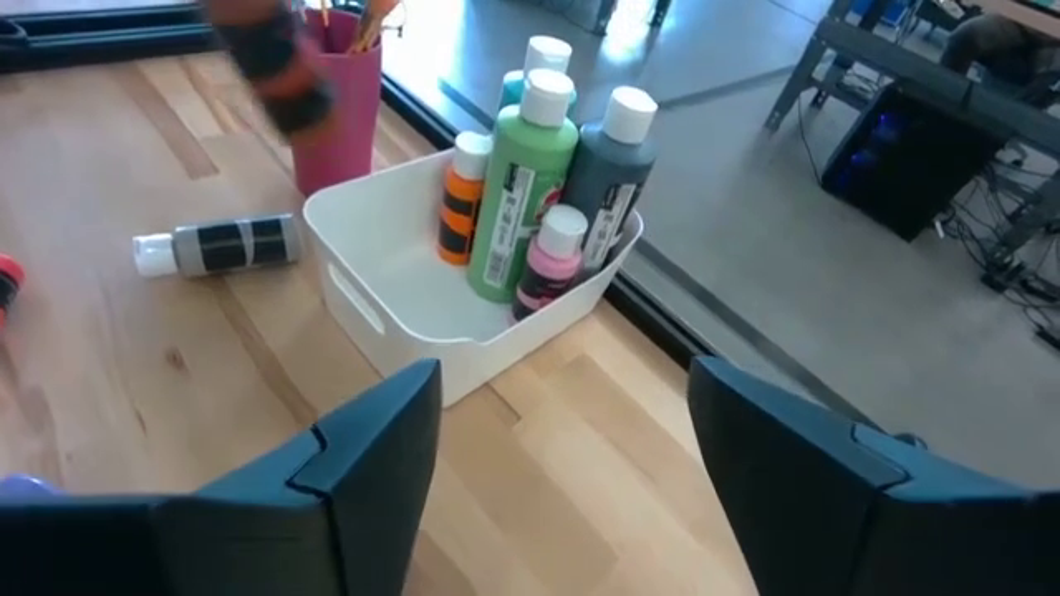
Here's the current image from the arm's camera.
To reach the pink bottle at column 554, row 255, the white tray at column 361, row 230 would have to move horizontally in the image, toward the right.
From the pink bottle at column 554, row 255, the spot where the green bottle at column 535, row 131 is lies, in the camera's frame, 1 centimetre left, 7 centimetres up and 2 centimetres back.
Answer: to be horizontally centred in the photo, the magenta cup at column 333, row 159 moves right.
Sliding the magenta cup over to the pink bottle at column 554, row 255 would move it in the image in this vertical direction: down.
